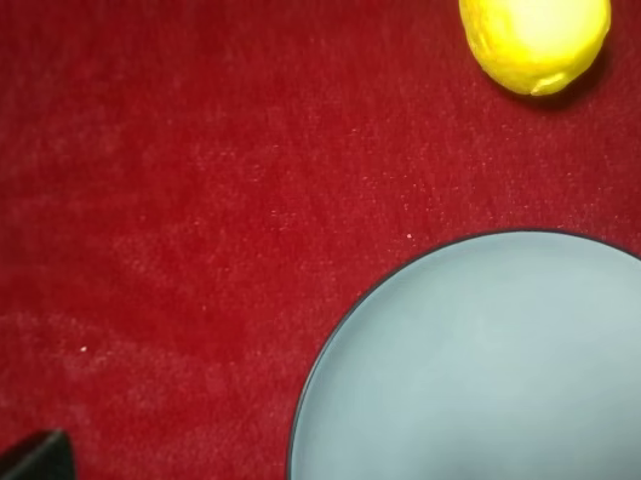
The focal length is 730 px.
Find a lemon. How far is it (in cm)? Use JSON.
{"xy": [536, 41], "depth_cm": 33.2}
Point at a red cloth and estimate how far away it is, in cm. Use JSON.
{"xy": [172, 220], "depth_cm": 35.8}
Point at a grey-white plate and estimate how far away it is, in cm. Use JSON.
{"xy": [522, 412], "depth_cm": 35.4}
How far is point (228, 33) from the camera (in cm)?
37.1
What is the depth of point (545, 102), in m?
0.38
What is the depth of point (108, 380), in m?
0.35
